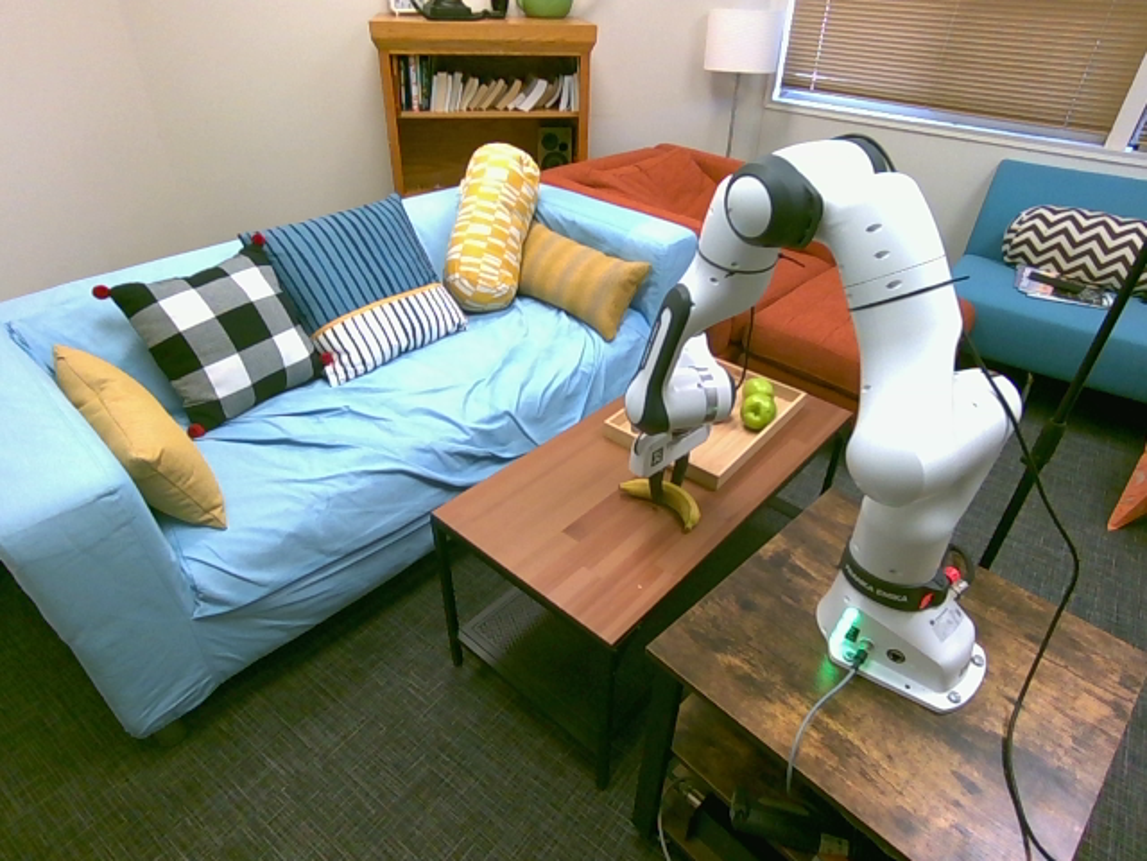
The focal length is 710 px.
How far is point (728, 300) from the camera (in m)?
0.990
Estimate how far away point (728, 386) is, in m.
1.135
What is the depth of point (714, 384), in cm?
112.8
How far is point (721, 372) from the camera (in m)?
1.144
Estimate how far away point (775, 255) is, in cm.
96.0
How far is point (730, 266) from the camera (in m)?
0.970
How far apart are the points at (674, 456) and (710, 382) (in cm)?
22.0
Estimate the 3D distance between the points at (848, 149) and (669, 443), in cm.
59.1
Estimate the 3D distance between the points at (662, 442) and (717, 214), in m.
0.437
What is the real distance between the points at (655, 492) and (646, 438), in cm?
14.3
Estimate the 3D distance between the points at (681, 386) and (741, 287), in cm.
19.5
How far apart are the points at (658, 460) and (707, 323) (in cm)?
33.3
